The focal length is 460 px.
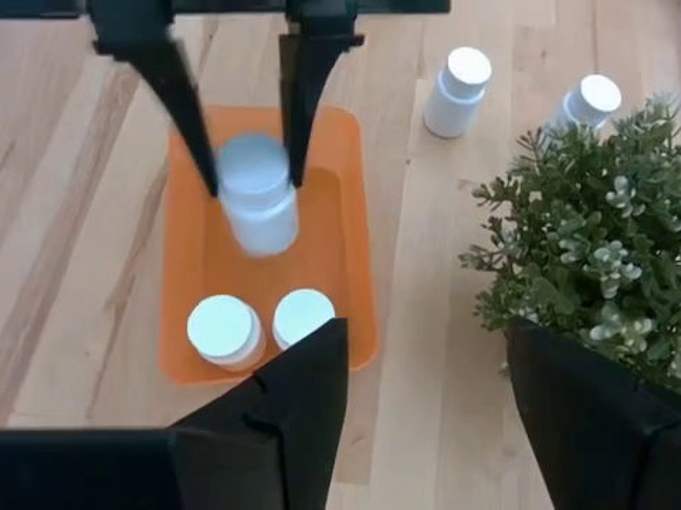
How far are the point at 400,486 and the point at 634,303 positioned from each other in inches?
8.05

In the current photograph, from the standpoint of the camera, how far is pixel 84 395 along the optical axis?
0.32 m

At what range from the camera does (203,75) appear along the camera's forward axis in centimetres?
40.9

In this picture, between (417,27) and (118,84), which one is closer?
(118,84)

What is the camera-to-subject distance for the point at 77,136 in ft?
1.25

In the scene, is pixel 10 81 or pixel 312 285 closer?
pixel 312 285

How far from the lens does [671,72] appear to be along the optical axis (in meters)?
0.46

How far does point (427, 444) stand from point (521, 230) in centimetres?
17.2

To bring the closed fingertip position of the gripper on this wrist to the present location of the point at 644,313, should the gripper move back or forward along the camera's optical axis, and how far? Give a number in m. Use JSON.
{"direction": "forward", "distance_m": 0.073}

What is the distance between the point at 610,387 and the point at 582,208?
0.492 feet

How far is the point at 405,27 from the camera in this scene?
0.45 meters

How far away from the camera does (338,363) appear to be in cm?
8.7

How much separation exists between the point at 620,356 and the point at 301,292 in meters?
0.17

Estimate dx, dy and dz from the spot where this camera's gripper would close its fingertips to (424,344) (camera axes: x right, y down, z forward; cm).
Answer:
(4.4, 4.9, 23.5)

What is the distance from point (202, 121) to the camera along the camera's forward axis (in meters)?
0.20

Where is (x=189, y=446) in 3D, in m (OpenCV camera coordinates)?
(-0.012, 0.016, 0.038)

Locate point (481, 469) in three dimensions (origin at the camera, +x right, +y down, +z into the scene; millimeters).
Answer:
(100, 152, 315)

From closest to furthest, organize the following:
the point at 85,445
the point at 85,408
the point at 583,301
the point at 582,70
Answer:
the point at 85,445 < the point at 583,301 < the point at 85,408 < the point at 582,70

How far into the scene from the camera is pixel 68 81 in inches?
15.63

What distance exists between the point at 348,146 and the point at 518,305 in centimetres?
22.3

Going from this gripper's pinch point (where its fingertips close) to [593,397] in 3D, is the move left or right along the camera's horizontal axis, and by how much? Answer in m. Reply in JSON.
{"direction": "right", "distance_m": 0.017}

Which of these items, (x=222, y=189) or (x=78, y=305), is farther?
(x=78, y=305)

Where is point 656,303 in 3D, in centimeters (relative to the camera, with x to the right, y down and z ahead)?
(13.0, 2.0, 17.8)

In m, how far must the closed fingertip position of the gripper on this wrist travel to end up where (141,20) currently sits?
0.15

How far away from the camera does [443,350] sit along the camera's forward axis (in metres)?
0.34

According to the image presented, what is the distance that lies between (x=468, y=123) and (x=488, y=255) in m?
0.19

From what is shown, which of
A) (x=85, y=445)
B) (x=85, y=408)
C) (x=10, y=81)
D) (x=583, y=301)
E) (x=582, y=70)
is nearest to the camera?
(x=85, y=445)
